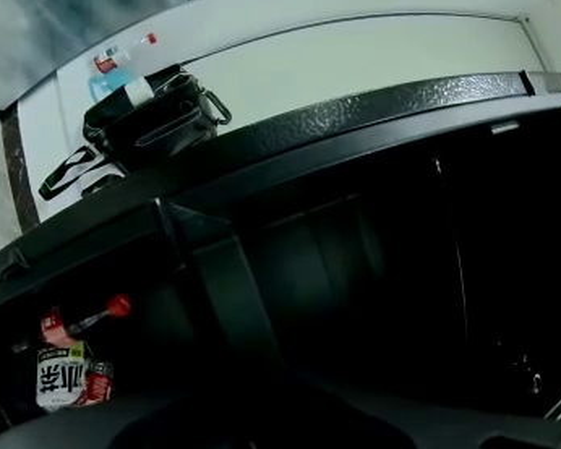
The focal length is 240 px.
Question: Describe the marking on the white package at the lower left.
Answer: It has large, bold black characters printed on it.

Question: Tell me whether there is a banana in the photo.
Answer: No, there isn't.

Question: Distance of the black bag located at (x=151, y=117) from camera < 700 mm?
Answer: yes

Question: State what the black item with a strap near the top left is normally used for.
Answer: It is a bag, normally used for carrying personal belongings.

